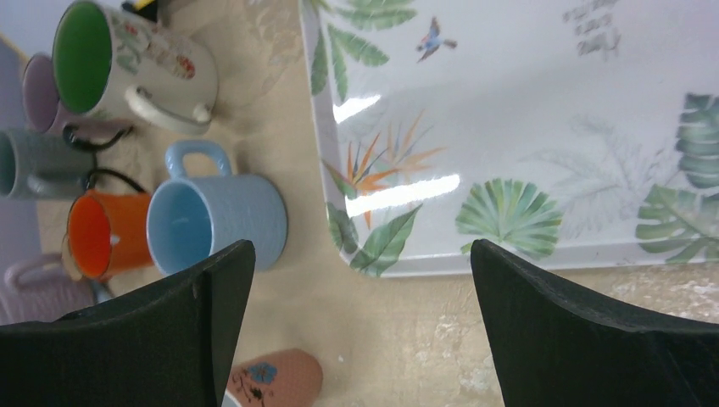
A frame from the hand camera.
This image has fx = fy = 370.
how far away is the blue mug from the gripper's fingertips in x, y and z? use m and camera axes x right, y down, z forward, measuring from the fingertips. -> (-0.122, -0.014, 0.141)
